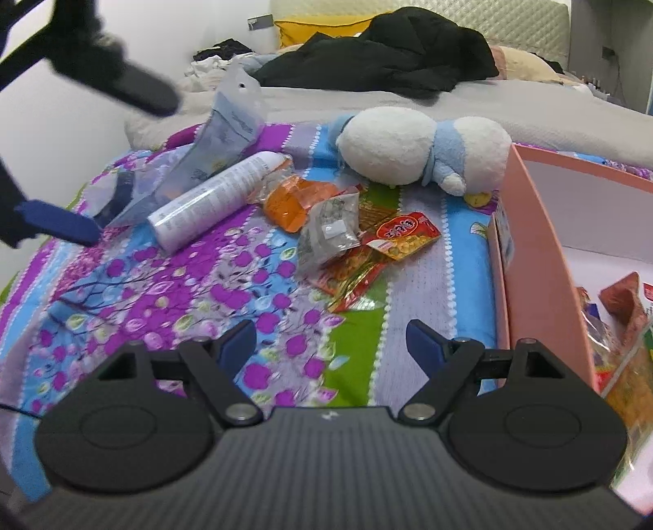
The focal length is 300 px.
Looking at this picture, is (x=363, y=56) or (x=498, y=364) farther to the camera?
(x=363, y=56)

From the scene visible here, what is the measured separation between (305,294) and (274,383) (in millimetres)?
98

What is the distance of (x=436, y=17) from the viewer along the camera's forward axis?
2.049ft

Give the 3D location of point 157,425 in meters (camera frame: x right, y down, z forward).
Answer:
(-0.035, 0.035, 0.045)

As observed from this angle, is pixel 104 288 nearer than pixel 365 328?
No

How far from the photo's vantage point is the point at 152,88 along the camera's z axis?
0.082 metres

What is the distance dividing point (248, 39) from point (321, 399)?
2.119 metres

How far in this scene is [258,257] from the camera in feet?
1.078

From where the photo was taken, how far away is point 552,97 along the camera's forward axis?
537 mm

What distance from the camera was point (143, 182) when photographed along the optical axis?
0.386 meters

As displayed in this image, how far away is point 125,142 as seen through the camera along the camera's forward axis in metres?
1.077

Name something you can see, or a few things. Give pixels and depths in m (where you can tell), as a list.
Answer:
- white-and-blue plush toy (408, 147): 0.330 m
- clear grey packet (331, 228)
- open pink box (539, 265): 0.163 m
- white spray can (220, 200): 0.366 m
- orange packet (298, 200): 0.357 m
- crumpled clear plastic bag (229, 135)

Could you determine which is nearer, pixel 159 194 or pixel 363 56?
pixel 159 194

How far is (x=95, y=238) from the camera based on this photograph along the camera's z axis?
0.466ft

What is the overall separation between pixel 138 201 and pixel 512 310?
42.7 cm

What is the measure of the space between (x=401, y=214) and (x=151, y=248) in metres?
0.325

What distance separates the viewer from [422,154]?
0.334 m

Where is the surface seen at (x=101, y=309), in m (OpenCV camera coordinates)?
(-0.265, 0.066, 0.270)
